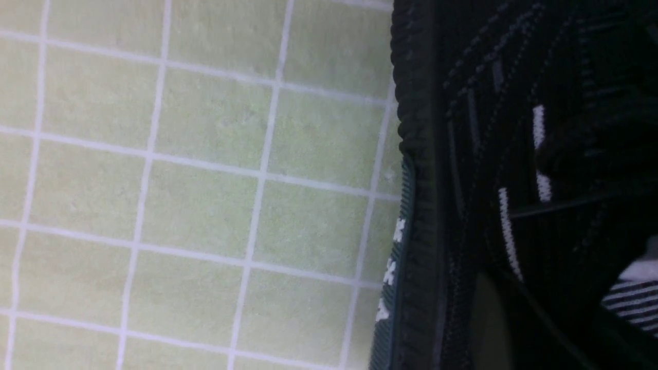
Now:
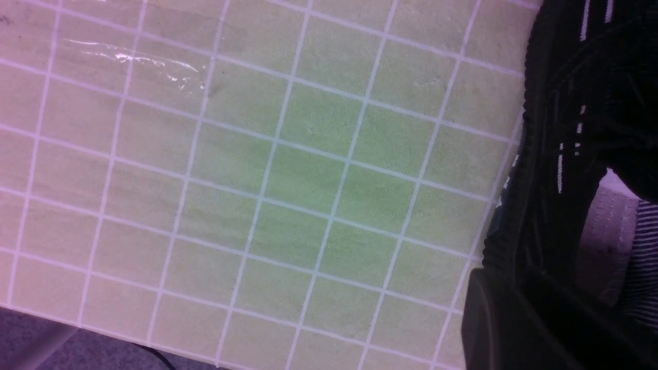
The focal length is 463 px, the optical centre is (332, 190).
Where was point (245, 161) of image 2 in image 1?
out of view
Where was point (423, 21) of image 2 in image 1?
[218, 37]
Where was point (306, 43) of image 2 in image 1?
[52, 83]
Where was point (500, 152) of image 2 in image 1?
[358, 211]
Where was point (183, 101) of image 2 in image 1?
out of view
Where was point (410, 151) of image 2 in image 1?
[227, 223]
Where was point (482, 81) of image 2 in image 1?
[316, 112]
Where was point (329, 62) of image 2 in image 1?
[89, 107]
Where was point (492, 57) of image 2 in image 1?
[324, 78]
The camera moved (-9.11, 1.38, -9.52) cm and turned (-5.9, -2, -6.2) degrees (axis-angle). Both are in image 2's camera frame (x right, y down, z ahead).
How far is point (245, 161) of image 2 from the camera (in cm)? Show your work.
Same point in image 1: out of view, so can't triangulate
Depth by eye ≈ 30.5 cm
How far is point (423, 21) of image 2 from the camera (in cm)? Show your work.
Same point in image 1: (218, 37)
Lens distortion: small
With the camera's turn undone = (218, 37) rotated by (5.9, 2, 6.2) degrees = (251, -28)
Shift in x = 251 − 423 = -172 px
Pixels from centre = 251 − 332 = -81 px
Depth = (focal length × move right − pixels from centre × move ahead) / shift = (463 × (-9.11) − (-81) × (-9.52)) / (-172) = (-4217.93 − 771.12) / (-172) = -4989.05 / (-172) = 29.0 cm
